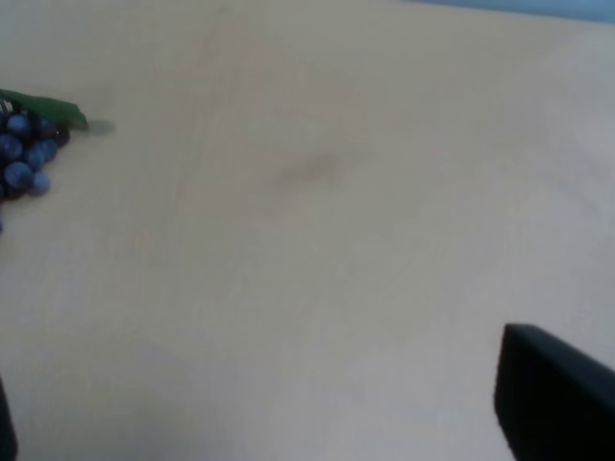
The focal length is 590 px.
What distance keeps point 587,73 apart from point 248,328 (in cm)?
38.1

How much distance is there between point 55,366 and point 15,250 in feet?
0.325

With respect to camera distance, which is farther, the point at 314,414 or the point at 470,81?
the point at 470,81

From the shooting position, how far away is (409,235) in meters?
0.430

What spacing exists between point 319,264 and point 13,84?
0.320 metres

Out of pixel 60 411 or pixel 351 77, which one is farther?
pixel 351 77

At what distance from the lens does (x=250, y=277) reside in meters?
0.408

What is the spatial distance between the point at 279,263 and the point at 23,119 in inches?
8.40

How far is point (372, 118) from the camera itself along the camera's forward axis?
496 millimetres

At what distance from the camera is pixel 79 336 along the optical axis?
383 millimetres

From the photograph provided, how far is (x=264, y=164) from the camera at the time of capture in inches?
18.35

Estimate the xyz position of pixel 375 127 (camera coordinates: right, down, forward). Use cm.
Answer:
(5.2, -9.6, 49.0)

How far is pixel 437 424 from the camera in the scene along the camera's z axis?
1.159 feet

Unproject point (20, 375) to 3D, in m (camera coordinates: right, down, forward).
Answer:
(-0.181, 0.082, 0.368)

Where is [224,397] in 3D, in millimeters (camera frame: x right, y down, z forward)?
(-54, 94, 361)

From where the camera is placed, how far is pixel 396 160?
470mm

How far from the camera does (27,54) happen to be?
0.536 meters

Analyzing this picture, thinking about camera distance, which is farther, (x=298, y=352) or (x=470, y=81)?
(x=470, y=81)

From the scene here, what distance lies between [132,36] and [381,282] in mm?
340

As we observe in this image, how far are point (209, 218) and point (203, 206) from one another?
0.013m

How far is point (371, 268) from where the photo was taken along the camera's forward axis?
0.414 meters
